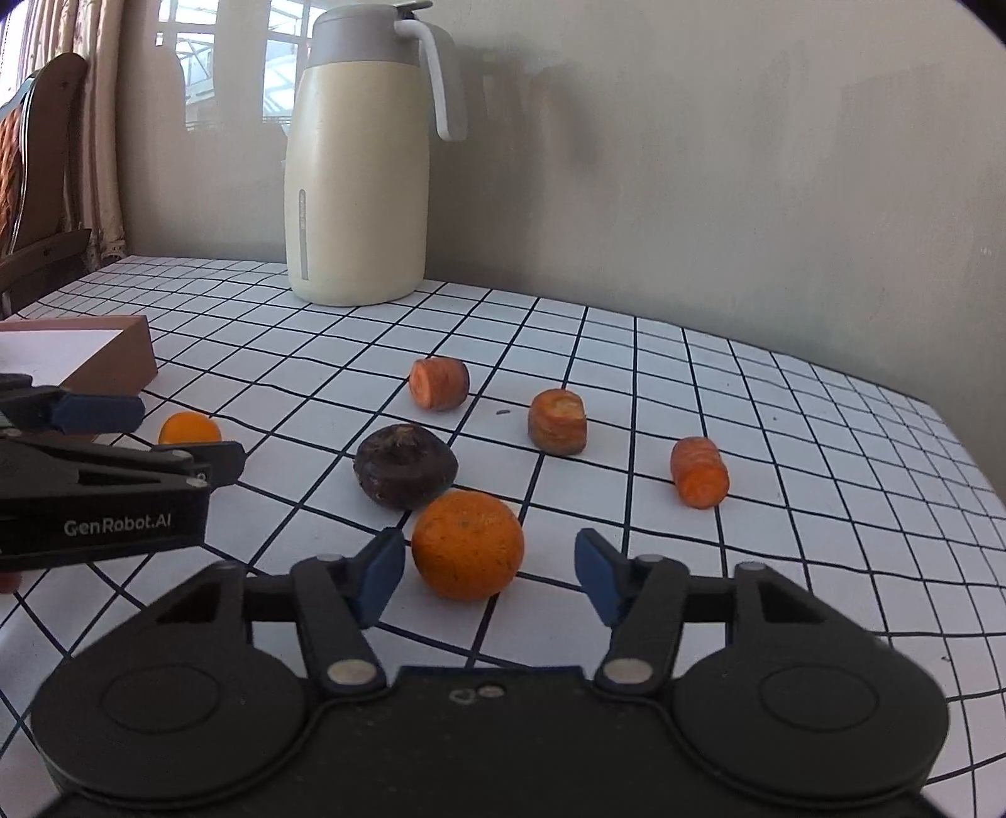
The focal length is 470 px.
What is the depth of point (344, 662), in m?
0.058
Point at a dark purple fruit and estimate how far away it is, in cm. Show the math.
Location: (406, 464)
Edges: (366, 495), (439, 438)
Size in the image = √((439 - 366)² + (495 - 438)²) = 93 px
True size ≈ 4.0 cm
Depth = focal length · true size / size in the image = 470 · 4.0 / 93 = 20.2 cm
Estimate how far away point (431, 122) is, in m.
0.379
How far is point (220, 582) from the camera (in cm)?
7.4
